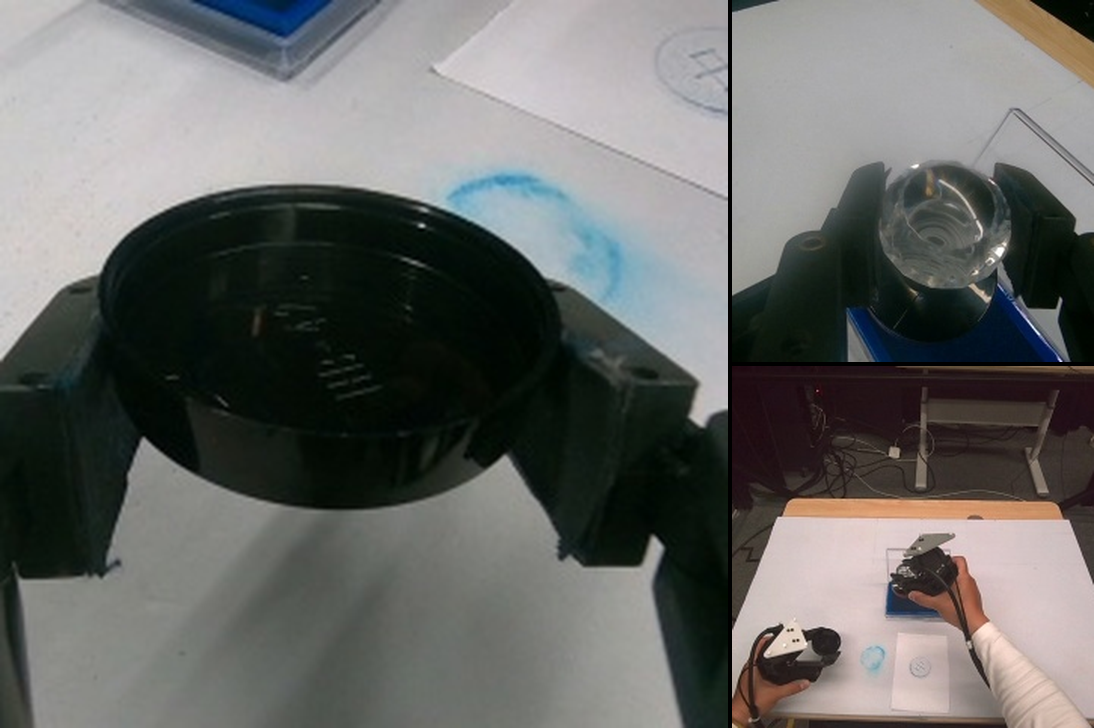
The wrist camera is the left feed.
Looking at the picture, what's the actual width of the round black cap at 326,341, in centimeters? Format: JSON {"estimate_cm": 5.8}
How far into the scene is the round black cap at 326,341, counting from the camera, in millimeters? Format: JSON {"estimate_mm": 100}
